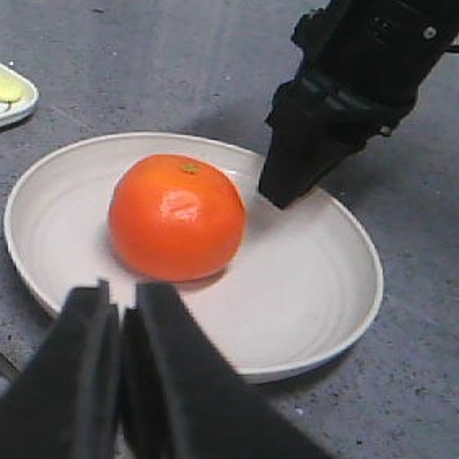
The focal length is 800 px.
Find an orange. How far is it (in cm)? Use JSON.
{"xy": [174, 212], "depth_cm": 39.7}
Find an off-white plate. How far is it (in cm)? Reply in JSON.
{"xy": [298, 293], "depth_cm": 42.9}
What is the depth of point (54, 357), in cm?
9.6
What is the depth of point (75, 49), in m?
0.67
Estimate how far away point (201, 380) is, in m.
0.09
